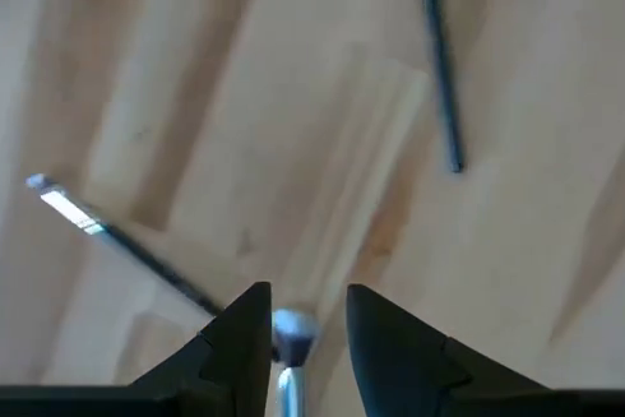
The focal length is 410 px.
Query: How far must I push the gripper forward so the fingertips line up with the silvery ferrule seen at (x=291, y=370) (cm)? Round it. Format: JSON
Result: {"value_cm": 7}
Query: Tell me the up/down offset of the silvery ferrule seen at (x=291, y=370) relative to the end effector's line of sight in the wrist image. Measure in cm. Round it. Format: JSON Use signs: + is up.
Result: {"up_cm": -8}
